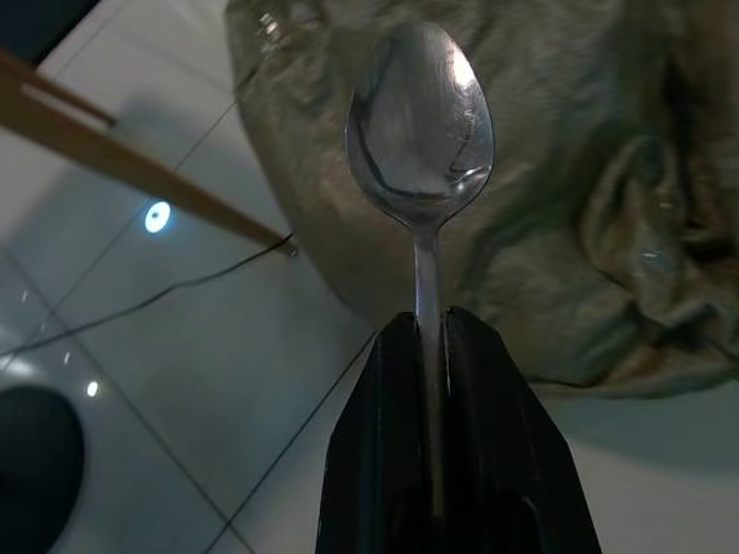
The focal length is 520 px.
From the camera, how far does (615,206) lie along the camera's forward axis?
369 mm

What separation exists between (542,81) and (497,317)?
167 mm

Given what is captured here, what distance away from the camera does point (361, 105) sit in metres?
0.137

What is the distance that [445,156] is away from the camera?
13.1 centimetres

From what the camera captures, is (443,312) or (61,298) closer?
(443,312)

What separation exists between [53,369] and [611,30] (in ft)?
3.385

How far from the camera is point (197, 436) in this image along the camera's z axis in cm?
85.2

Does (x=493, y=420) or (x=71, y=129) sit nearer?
(x=493, y=420)

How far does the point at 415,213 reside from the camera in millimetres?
130

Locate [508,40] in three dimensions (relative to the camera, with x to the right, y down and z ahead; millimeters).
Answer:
(89, -151, 331)

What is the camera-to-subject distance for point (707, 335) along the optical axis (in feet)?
1.156

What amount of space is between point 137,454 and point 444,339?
0.917 meters

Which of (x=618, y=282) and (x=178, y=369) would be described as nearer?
(x=618, y=282)

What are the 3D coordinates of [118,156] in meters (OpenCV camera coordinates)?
(-0.317, -0.152, 0.661)

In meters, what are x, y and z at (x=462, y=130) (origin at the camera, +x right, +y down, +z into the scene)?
(0.023, -0.037, 0.131)

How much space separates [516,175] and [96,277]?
93.1cm

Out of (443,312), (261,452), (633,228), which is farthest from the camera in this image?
(261,452)

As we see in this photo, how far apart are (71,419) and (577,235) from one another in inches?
36.24

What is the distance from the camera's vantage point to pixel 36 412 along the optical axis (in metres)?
0.962

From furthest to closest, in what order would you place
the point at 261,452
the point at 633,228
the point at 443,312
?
1. the point at 261,452
2. the point at 633,228
3. the point at 443,312

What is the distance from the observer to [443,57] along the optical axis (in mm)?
135

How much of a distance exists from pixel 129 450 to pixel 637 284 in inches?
32.80

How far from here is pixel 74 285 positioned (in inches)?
41.31
